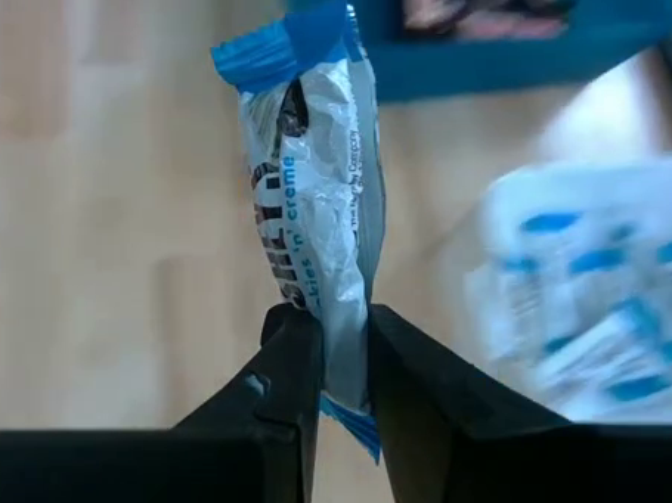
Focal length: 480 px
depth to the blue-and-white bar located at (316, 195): 0.092 m.
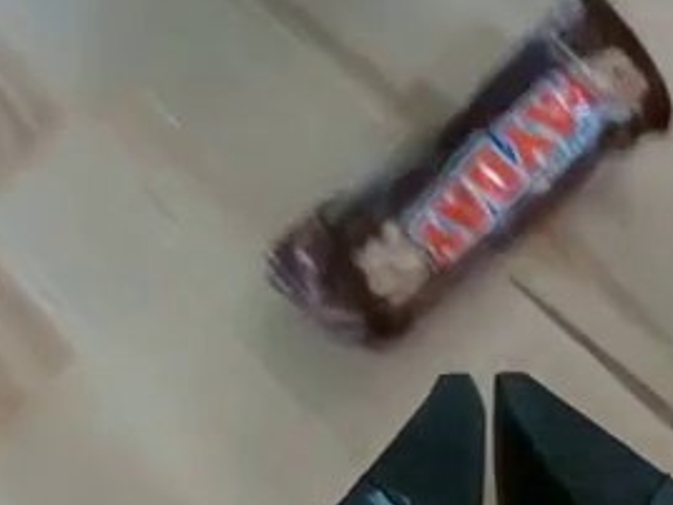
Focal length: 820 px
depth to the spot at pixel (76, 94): 0.227 m.
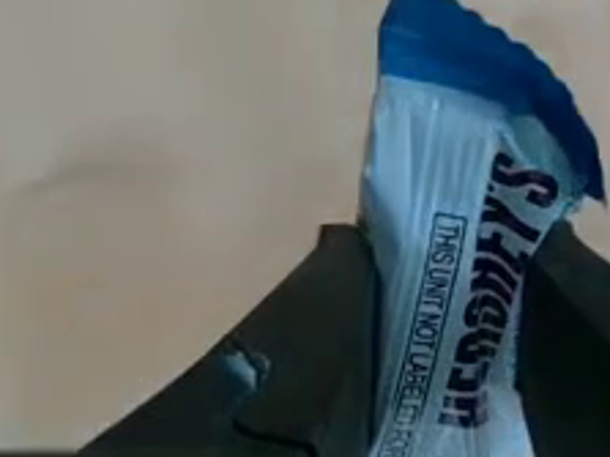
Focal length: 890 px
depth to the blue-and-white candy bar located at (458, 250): 0.098 m.
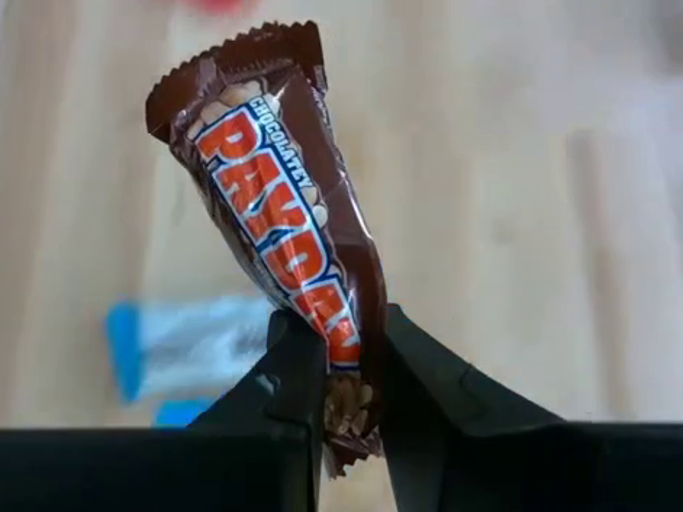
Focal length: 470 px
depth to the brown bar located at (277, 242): 0.088 m.
